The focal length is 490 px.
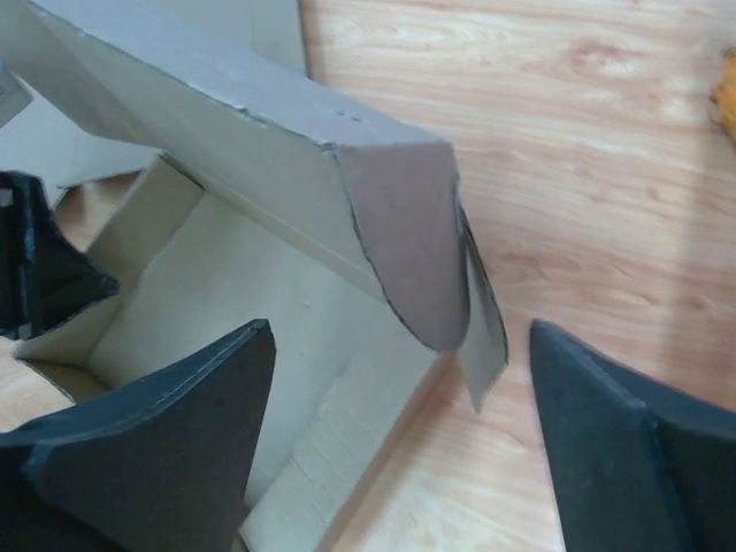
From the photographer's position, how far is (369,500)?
33.9 centimetres

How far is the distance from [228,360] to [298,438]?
260 mm

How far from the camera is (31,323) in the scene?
0.31 metres

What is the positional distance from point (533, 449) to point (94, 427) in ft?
1.00

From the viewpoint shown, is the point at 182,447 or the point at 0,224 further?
the point at 0,224

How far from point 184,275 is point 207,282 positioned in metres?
0.02

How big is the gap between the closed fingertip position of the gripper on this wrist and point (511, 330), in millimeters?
219

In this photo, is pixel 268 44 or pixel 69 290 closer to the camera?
pixel 69 290

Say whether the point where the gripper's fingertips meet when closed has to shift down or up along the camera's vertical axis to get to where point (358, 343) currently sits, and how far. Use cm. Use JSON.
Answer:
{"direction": "down", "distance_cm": 3.3}

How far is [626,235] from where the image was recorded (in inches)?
13.40

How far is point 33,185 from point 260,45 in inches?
9.76

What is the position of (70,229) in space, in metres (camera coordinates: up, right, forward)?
(0.042, -0.267, 0.460)

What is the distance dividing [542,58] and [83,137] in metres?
0.42

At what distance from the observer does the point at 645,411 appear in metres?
0.08

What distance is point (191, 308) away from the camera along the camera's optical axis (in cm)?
41.0

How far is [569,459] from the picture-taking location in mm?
107

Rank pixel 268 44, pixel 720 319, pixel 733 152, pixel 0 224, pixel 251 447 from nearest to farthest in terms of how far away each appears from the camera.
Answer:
pixel 251 447 < pixel 0 224 < pixel 720 319 < pixel 733 152 < pixel 268 44

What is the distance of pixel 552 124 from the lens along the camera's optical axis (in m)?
0.37

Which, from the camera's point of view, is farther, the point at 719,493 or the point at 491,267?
the point at 491,267

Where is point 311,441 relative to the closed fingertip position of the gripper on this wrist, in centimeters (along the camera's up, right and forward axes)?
(-8.9, -4.0, 17.2)

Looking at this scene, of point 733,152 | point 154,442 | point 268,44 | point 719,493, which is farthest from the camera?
point 268,44

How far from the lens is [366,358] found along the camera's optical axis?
32.0cm

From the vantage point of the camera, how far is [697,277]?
1.057ft

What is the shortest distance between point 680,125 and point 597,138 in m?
0.06

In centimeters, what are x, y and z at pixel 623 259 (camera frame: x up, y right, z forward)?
(1.2, 18.1, 33.7)

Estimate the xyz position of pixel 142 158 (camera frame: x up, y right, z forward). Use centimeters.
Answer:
(10.6, -20.3, 45.6)

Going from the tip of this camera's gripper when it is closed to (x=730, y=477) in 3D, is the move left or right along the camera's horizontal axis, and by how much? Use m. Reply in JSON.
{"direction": "right", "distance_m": 0.038}
